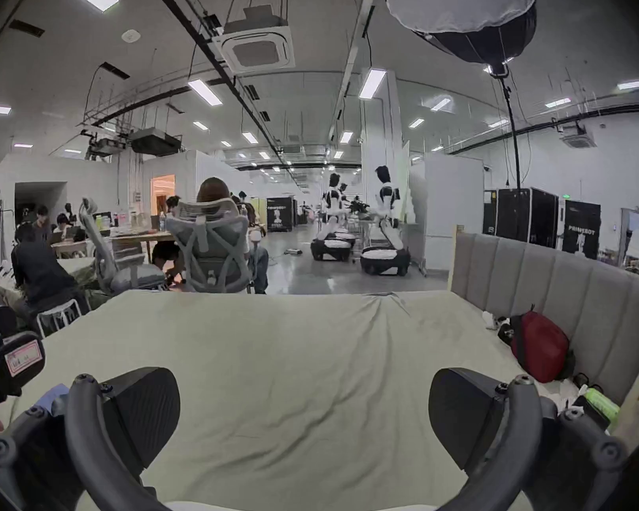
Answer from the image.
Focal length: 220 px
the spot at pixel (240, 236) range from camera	130.3 cm
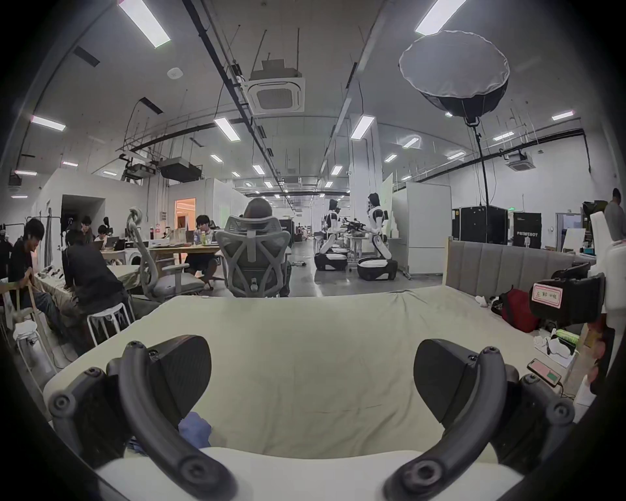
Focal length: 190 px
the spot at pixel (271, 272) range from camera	141.6 cm
